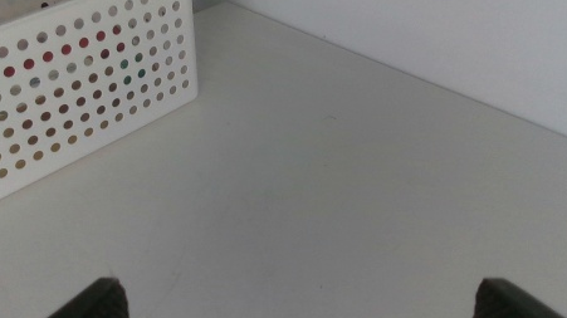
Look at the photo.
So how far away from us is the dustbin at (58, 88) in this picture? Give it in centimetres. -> 45.3 cm from the camera.
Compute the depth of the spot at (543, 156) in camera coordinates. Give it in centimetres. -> 49.9 cm or so.
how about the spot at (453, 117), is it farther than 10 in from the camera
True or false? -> true
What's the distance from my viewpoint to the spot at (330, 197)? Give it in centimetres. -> About 45.7 cm from the camera.
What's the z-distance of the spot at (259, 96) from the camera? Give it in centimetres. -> Somewhere near 58.5 cm.
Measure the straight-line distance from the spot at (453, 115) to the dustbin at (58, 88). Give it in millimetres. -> Estimated: 358 mm.
